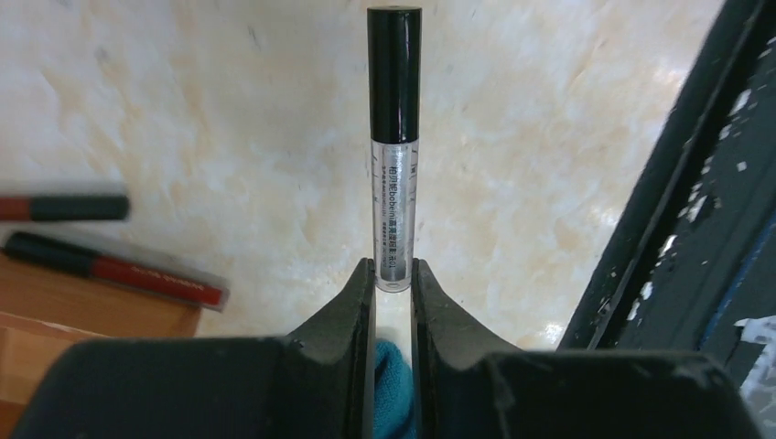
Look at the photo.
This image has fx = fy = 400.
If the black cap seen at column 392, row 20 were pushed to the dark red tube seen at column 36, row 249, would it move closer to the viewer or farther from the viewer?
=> farther
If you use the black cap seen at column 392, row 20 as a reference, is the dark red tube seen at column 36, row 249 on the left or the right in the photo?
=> left
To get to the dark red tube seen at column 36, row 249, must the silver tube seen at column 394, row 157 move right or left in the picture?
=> left
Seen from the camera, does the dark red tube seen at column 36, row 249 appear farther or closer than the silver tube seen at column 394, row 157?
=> farther
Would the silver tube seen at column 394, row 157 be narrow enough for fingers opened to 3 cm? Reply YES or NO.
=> YES
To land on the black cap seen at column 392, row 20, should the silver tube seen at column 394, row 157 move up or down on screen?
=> up
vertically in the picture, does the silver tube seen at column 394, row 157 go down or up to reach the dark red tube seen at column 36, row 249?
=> down
